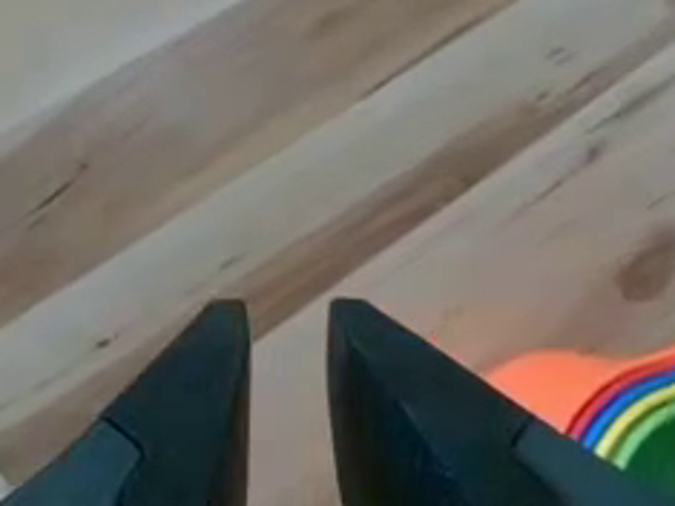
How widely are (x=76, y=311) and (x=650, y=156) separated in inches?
8.48

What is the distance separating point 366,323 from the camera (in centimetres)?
10.0

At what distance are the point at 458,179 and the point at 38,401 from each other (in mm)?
149

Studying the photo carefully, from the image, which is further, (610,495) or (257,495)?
(257,495)

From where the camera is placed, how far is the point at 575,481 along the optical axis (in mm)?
69

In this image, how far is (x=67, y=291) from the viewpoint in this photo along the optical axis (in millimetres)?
246

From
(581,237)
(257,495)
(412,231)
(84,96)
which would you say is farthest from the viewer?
(581,237)

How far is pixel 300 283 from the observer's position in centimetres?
28.1

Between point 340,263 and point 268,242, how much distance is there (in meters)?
0.025

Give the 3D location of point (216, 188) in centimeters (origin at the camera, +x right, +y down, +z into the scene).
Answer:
(-3.5, -1.9, 26.6)

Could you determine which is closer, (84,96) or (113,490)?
(113,490)

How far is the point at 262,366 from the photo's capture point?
276 millimetres

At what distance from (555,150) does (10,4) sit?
0.188 m

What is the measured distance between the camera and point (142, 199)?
25.5 centimetres

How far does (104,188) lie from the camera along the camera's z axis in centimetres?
24.9

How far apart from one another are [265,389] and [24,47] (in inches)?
4.70

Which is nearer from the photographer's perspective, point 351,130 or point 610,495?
point 610,495

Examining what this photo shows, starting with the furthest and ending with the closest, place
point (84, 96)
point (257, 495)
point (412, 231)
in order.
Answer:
point (412, 231), point (257, 495), point (84, 96)

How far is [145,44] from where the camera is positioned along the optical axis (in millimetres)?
253

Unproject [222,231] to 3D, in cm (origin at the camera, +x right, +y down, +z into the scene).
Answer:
(-3.4, -0.6, 26.8)

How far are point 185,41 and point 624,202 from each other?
0.565ft

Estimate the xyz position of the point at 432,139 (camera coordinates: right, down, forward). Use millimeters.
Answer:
(29, -37, 303)

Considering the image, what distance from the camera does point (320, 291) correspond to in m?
0.285
